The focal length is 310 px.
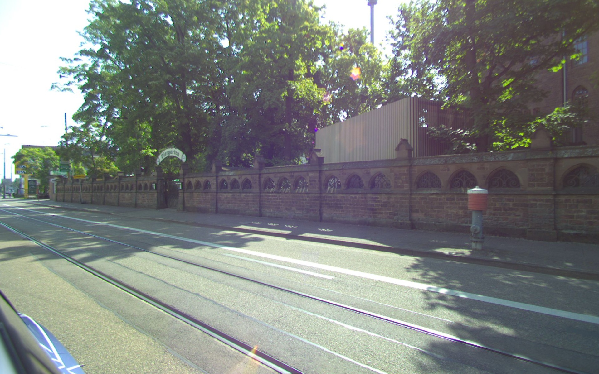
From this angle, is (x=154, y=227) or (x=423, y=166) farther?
(x=154, y=227)

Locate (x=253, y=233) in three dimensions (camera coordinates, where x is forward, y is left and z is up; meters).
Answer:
(10.85, 1.44, -1.61)

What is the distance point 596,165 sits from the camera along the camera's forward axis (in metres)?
7.09

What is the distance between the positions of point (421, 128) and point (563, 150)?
15.0 feet

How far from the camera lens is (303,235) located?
960 centimetres

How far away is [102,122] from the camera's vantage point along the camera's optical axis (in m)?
32.9

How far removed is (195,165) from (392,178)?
13.5m

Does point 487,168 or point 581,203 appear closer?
point 581,203

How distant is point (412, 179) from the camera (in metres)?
9.78

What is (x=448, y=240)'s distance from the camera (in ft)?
25.9

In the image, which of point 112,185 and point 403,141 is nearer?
point 403,141

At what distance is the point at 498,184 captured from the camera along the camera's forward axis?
8.39 meters

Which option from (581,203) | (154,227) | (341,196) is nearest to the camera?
(581,203)

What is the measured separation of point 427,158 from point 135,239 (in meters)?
9.20

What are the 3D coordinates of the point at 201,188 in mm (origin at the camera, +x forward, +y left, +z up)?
(17987, 5410, -149)

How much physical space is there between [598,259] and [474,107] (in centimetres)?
684

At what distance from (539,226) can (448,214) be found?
2.11 meters

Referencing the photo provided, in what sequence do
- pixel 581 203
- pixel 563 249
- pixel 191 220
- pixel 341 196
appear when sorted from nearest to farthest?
pixel 563 249
pixel 581 203
pixel 341 196
pixel 191 220

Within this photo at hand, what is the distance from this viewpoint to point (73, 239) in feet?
31.0

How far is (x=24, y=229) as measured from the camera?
40.5ft

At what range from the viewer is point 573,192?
7303 millimetres

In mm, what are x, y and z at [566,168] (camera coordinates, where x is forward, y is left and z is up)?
(7407, -6457, 399)

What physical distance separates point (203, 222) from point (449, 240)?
981cm
